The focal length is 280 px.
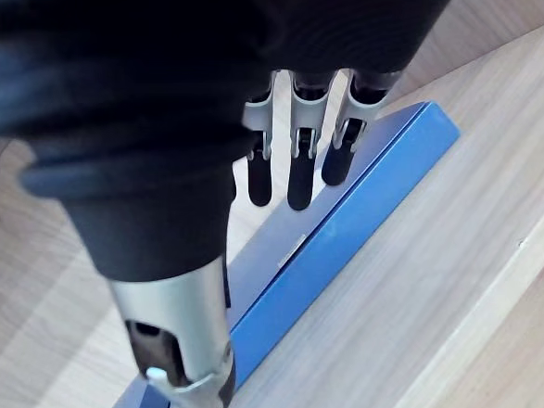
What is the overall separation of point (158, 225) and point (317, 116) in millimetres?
100

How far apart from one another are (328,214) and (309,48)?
0.195 metres

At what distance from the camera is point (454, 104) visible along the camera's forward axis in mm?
282

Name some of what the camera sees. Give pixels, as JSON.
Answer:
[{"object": "blue folder", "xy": [341, 235]}]

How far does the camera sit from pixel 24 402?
39.6 cm

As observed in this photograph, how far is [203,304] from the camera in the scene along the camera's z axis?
0.074m

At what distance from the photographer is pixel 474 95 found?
0.870ft

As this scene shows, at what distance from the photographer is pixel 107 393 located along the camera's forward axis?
1.383 feet

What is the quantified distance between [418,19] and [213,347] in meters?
0.103

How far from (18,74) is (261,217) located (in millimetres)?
439

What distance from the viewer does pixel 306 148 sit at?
15.6 cm

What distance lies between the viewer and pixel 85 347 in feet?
1.363

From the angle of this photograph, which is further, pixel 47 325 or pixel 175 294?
pixel 47 325

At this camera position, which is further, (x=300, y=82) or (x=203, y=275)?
(x=300, y=82)

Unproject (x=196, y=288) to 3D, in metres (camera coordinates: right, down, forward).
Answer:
(-0.020, 0.023, 0.072)

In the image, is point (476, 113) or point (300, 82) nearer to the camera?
point (300, 82)

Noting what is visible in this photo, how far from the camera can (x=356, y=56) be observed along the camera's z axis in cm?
7.8

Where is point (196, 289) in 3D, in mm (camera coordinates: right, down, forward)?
(-20, 23, 73)
